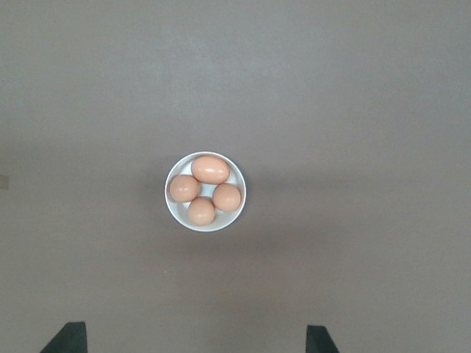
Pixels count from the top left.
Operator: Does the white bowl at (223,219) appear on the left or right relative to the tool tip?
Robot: right
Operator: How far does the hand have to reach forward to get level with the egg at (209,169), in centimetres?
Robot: ~38.9 centimetres
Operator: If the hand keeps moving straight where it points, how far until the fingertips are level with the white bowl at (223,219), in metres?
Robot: ~0.400 metres
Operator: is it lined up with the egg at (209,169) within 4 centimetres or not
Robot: no
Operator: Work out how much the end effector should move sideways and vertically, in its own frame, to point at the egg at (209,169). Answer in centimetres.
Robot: 0.7 centimetres to the left, 5.6 centimetres up
